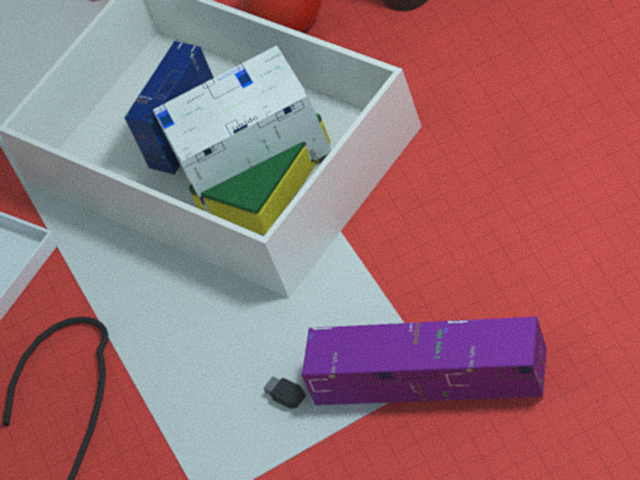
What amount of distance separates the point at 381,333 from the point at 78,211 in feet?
1.167

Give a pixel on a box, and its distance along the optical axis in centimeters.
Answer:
(240, 121), 190.6 centimeters

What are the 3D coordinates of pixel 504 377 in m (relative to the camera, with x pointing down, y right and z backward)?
(0.105, 0.141, -1.750)

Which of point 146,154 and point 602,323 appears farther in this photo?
point 146,154

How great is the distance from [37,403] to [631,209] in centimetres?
51.3

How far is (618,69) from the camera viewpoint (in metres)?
1.952

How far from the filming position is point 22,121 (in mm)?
2003

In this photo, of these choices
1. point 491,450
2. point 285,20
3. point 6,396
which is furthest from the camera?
point 285,20

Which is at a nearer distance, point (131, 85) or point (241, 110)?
point (241, 110)

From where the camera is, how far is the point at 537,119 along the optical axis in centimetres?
194.0

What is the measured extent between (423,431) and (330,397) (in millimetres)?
81

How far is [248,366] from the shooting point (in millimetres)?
1856

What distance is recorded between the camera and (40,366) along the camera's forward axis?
1912 millimetres

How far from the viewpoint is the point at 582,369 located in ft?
5.818

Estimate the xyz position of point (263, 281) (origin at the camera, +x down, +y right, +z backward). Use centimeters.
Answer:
(3.4, -4.7, -189.5)

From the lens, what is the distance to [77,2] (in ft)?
7.131

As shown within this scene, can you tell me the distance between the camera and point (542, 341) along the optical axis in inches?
69.91

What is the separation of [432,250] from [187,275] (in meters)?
0.211
